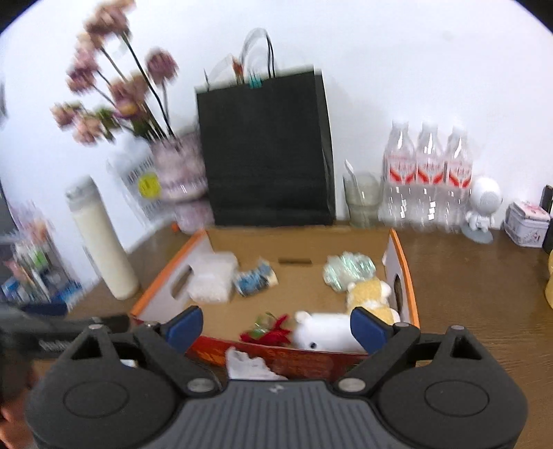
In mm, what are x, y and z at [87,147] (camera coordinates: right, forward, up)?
(-687, 689, 369)

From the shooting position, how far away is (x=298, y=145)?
41.1 cm

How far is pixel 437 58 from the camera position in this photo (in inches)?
12.38

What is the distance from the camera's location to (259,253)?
450mm

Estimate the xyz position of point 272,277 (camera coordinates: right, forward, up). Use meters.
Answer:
(-0.008, 0.404, -0.045)

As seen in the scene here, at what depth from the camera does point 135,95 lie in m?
0.349

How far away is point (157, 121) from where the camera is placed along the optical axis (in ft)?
1.451

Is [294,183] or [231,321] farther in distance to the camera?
[294,183]

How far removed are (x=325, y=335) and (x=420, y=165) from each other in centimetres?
36.9

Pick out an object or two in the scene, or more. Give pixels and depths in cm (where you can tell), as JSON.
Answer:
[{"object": "red-and-green sprig", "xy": [273, 332], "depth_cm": 26.6}, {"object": "yellow plush", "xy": [370, 294], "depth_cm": 28.8}, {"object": "white figurine", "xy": [482, 207], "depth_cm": 39.4}, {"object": "small tin", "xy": [527, 225]}, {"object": "box", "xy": [404, 263], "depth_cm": 29.9}, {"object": "glass", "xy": [363, 200]}]

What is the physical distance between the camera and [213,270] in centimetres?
39.0

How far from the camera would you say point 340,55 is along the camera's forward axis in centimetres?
37.9

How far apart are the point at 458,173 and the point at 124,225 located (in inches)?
40.75

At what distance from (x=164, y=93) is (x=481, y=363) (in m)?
0.552

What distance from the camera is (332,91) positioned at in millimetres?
430

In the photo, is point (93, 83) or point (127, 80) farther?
point (93, 83)

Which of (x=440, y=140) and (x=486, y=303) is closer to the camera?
(x=486, y=303)

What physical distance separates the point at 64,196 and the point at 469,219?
152.6 centimetres
